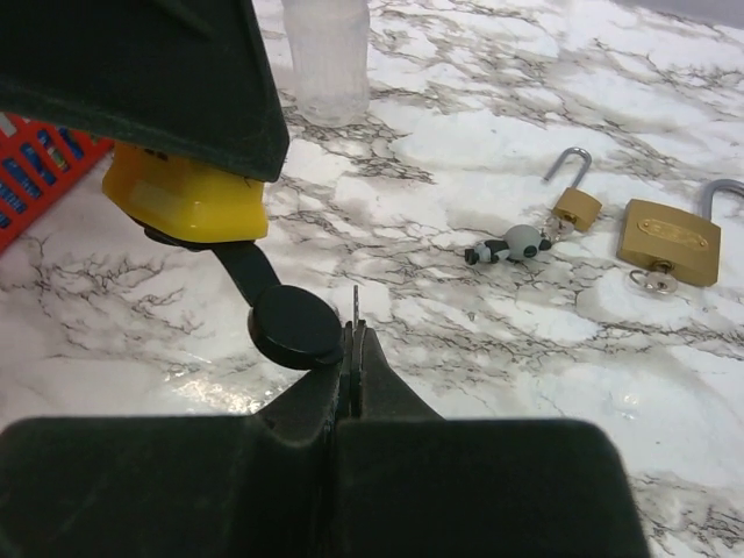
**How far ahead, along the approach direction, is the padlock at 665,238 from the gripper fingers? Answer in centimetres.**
14.9cm

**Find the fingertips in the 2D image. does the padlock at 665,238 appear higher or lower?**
higher

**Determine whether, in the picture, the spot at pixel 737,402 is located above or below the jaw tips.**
below

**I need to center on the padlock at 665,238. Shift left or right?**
right

